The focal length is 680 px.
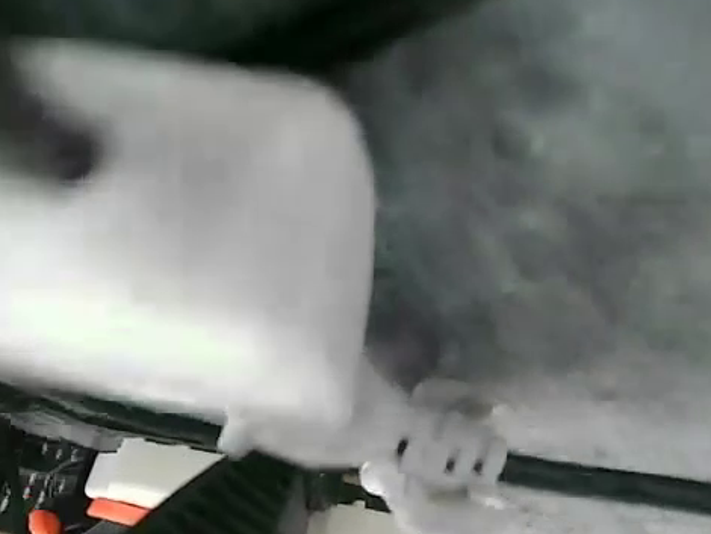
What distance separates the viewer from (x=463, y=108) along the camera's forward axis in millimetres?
63

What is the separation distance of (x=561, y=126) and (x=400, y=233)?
0.02 metres

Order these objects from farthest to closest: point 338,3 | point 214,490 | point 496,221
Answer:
point 214,490 → point 496,221 → point 338,3

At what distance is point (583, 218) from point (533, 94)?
0.02 m

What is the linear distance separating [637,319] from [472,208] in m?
0.03

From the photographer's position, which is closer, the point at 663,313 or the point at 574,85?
the point at 574,85

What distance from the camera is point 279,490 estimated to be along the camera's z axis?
0.339 feet

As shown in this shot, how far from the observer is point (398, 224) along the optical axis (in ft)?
0.26

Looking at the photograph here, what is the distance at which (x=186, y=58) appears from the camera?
0.07m

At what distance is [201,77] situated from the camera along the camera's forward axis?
0.218 ft

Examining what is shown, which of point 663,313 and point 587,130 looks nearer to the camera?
point 587,130

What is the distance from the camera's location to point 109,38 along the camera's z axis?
67mm

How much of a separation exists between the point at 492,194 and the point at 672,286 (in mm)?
27

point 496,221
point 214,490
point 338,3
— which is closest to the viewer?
point 338,3

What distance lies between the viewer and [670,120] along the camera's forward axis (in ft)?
0.20

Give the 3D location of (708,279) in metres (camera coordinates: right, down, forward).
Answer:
(0.041, 0.001, 0.078)

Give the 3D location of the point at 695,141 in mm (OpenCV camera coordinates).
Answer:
(31, -12, 63)

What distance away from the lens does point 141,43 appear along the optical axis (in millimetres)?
66

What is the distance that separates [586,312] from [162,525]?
0.208ft

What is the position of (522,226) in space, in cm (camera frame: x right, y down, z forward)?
(1.9, -0.5, 7.7)

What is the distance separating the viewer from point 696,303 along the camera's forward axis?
83 mm
